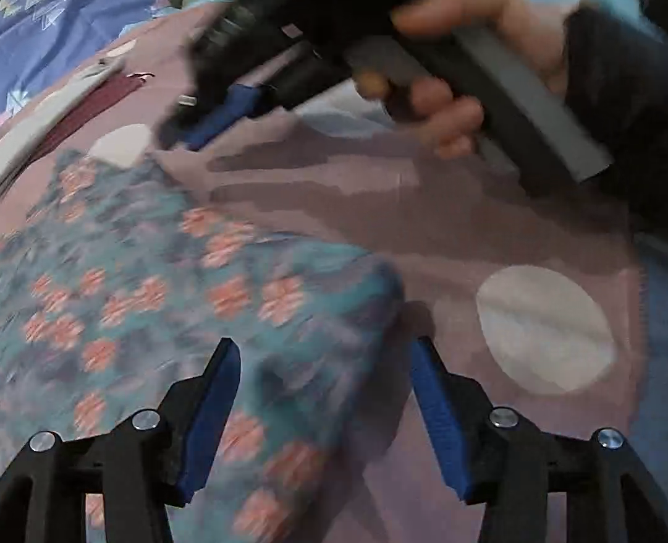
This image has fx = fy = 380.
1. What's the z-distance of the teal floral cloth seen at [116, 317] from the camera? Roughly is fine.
152 mm
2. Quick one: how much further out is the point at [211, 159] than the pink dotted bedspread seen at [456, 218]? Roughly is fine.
43 mm
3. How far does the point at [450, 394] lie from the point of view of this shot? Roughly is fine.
90 mm
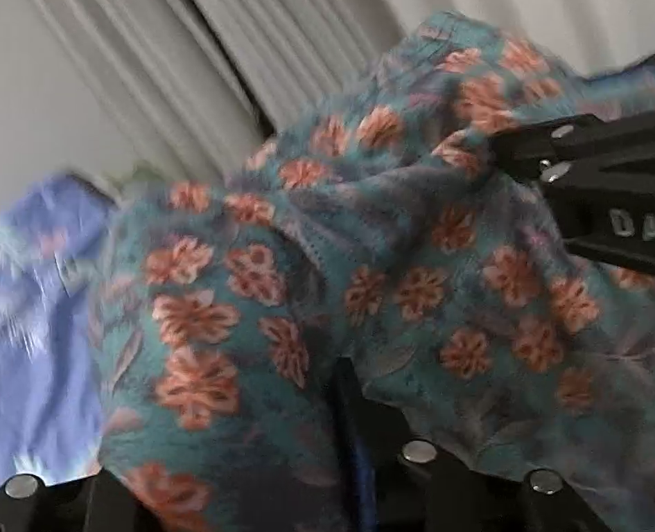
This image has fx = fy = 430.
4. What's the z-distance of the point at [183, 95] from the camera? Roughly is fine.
880 mm
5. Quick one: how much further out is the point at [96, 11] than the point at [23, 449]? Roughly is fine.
205 mm
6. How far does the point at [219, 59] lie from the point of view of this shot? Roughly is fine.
775 mm
